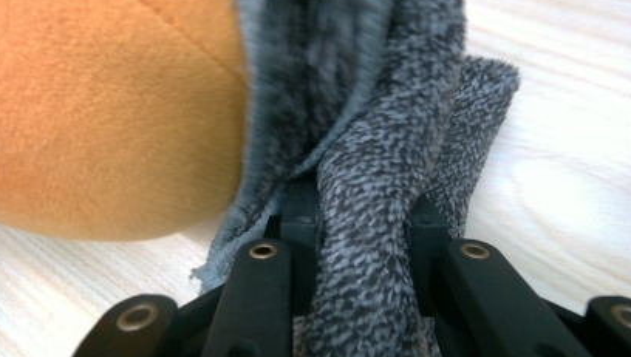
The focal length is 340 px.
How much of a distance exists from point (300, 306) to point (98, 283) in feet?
0.343

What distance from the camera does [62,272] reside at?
13.8 centimetres

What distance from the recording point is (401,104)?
0.081m

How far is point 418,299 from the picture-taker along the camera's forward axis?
7.7 cm

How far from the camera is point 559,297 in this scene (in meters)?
0.108

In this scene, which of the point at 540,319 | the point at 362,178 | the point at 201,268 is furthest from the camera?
the point at 201,268

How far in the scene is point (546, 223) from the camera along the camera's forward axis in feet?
0.375

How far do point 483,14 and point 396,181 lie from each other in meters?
0.107

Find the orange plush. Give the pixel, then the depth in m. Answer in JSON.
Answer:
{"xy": [109, 107], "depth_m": 0.081}

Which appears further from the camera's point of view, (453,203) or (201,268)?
(201,268)

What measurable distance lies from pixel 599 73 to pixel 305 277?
136 mm

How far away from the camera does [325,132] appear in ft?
0.288

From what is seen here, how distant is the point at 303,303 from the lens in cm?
7.3

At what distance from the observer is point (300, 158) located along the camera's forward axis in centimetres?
9.2

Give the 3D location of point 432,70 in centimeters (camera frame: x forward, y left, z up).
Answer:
(8.2, -2.9, 2.7)

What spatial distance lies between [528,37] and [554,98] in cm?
2.8

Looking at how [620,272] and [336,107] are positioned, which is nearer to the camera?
[336,107]

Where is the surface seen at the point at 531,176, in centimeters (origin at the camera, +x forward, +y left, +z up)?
(11.9, -7.8, 0.1)
